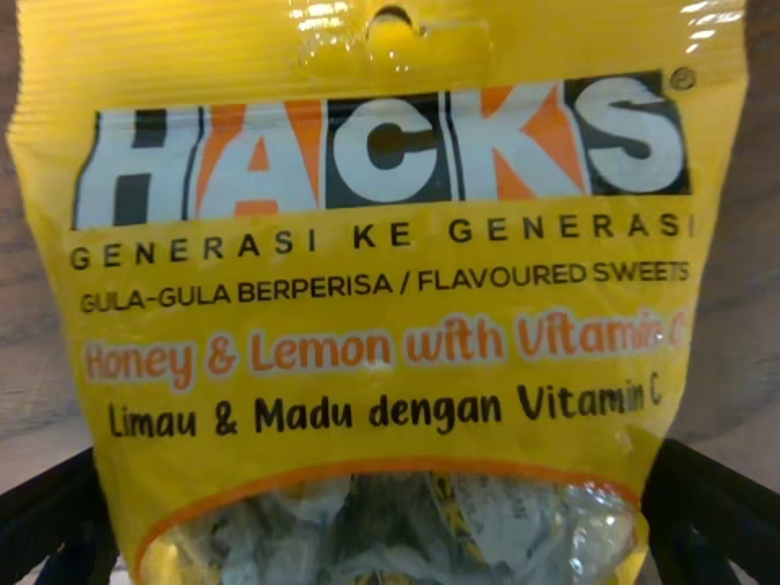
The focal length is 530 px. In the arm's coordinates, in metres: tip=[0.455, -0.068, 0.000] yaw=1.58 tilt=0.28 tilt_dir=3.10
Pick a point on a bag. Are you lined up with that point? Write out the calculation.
Bag: pixel (371, 197)
Going straight down, the gripper lands at: (374, 483)
Offset right in the picture ~ -0.001 m
Offset up in the picture ~ 0.050 m
Picture right, in the arm's axes = (cos(yaw), sin(yaw)) = (cos(1.58), sin(1.58)) = (-0.009, 1.000)
Picture up, in the arm's axes = (-sin(yaw), cos(yaw)) = (-1.000, -0.009)
Move = offset right * picture right + offset up * picture up = -0.001 * (-0.009, 1.000) + 0.050 * (-1.000, -0.009) = (-0.050, -0.001) m
New position = tip + move = (0.455, -0.068) + (-0.050, -0.001) = (0.405, -0.069) m
Distance to move = sqrt((-0.050)**2 + (-0.001)**2) = 0.050 m
Lined up (within 0.02 m)? 0.050 >= 0.02, so no
